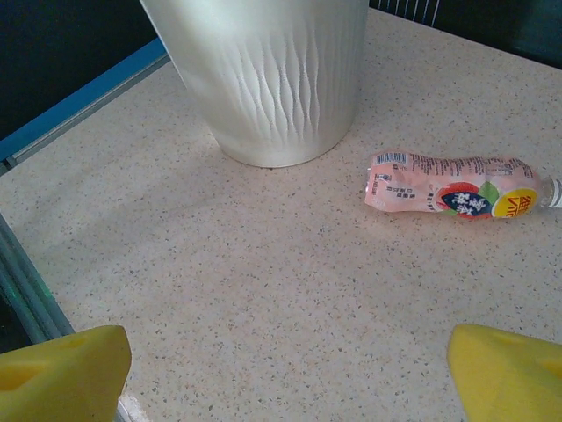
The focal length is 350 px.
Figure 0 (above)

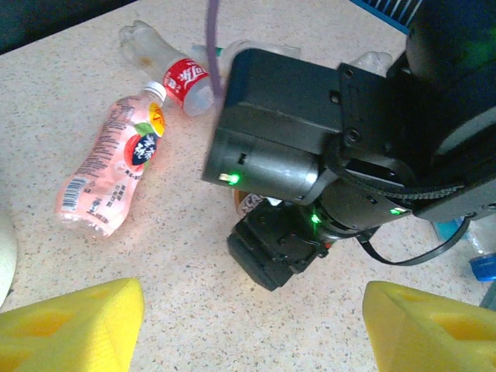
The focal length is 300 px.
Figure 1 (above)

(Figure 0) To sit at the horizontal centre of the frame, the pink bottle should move left.
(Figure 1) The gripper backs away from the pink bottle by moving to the right.
